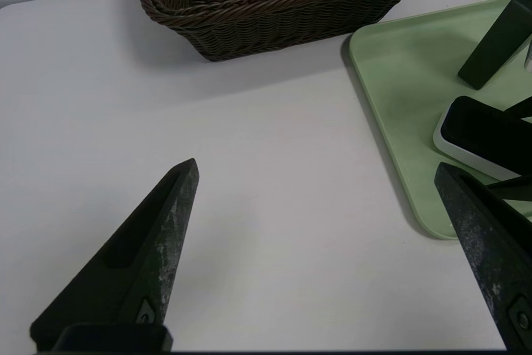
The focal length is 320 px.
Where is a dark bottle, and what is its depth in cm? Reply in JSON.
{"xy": [495, 46], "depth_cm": 31.4}
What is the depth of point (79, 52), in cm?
39.4
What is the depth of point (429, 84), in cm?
37.0
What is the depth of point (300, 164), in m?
0.34
